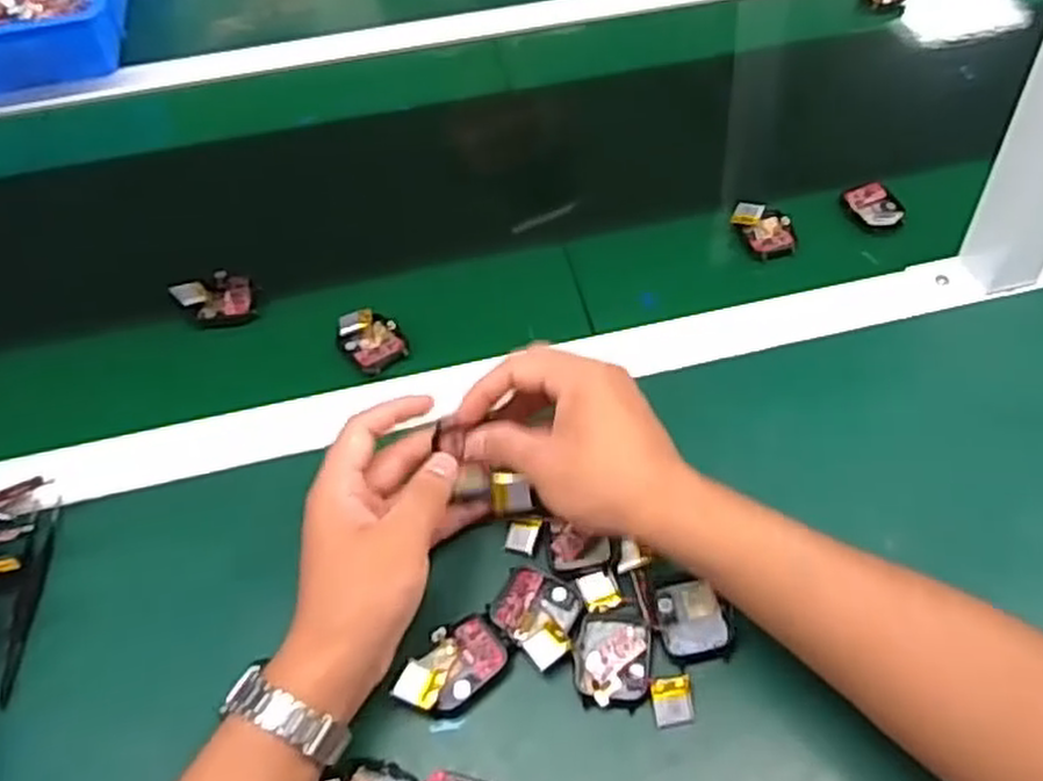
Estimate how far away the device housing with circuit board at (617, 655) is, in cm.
42.9
